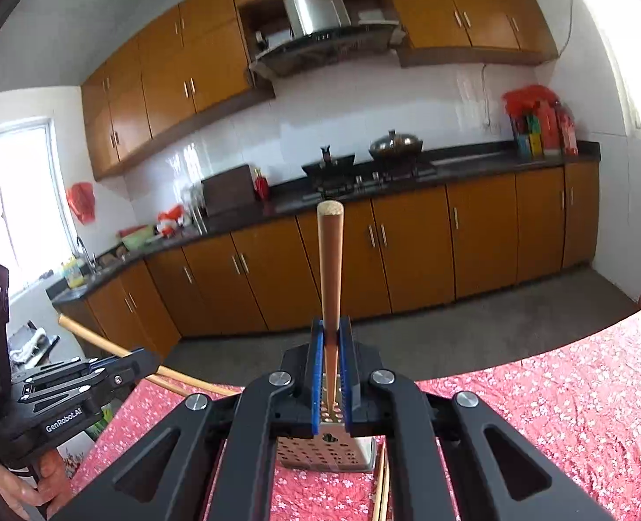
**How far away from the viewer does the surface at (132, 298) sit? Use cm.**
145cm

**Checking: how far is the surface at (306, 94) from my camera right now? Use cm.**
159cm

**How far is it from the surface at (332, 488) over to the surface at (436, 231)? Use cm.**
125cm

